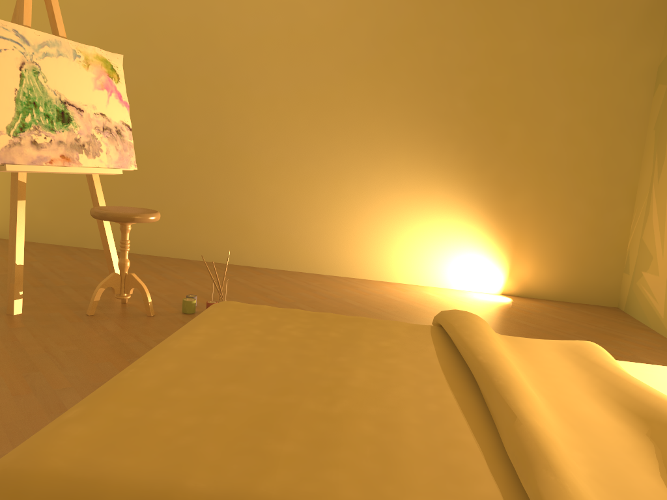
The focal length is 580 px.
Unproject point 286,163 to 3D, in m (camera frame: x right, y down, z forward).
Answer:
(-0.38, -0.69, 4.59)

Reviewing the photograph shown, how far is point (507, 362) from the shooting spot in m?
1.29

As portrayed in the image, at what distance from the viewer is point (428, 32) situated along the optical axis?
4.34 meters

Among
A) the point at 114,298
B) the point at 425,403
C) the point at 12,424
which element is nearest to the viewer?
the point at 425,403

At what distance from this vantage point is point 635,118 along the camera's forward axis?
4.26 m

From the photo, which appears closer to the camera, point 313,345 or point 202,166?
point 313,345

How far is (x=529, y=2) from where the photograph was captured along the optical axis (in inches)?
167

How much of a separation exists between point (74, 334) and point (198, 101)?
249 cm

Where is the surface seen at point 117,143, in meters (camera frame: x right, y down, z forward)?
(-1.32, -0.65, 3.53)

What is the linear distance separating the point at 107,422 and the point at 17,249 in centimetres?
231

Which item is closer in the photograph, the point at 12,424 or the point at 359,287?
the point at 12,424

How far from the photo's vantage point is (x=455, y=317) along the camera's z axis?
1668 millimetres

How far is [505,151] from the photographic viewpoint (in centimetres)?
439

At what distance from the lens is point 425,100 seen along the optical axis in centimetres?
441

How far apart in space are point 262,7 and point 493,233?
2.50 metres

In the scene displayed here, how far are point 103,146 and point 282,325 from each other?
232cm

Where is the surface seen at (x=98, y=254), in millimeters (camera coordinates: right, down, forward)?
(-1884, 39, 4623)

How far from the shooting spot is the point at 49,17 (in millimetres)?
3199

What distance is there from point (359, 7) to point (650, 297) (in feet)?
9.67

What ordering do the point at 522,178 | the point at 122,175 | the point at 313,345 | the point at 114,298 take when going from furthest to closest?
1. the point at 122,175
2. the point at 522,178
3. the point at 114,298
4. the point at 313,345

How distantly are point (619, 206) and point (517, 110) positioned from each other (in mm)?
1054

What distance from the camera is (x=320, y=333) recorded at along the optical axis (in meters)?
1.58

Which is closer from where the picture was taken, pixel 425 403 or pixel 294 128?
pixel 425 403
